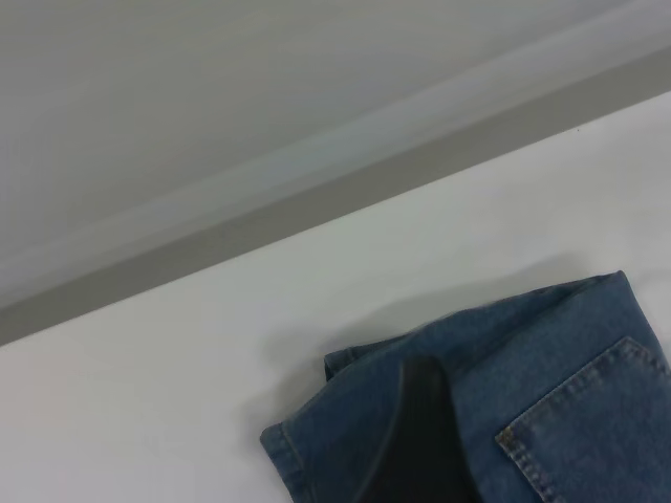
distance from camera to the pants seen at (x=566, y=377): 446 millimetres
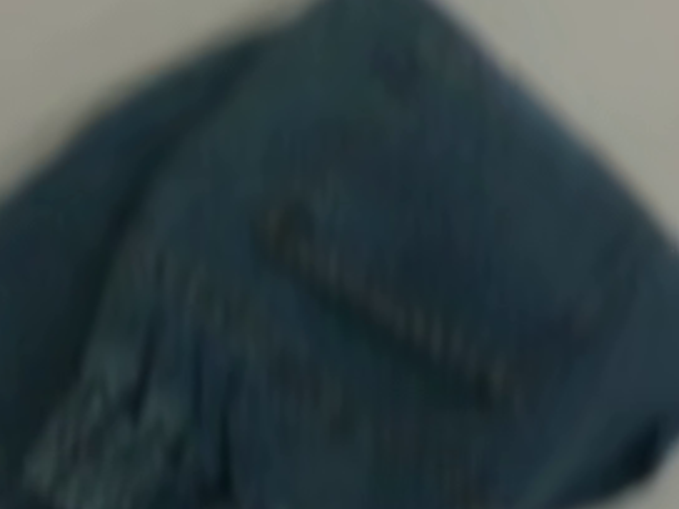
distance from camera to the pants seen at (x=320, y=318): 554 millimetres
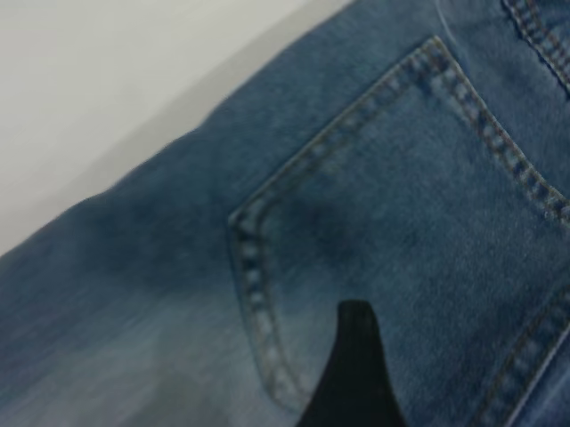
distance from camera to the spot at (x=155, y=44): 220 millimetres
